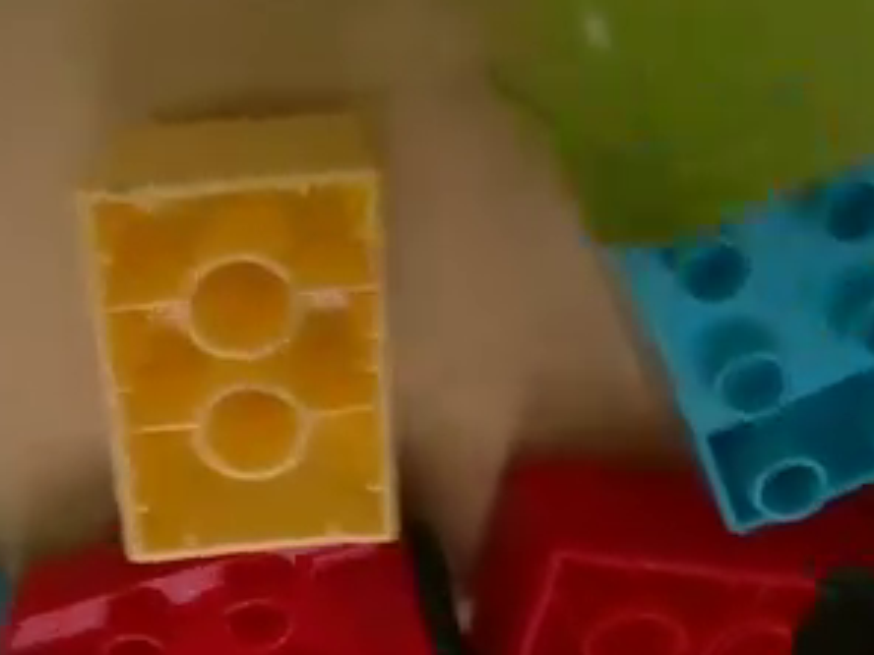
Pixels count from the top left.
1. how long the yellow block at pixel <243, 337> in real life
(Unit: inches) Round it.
approximately 2 inches
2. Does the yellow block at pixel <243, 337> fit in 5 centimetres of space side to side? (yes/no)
yes
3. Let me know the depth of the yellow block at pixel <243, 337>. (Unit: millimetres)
approximately 131 millimetres
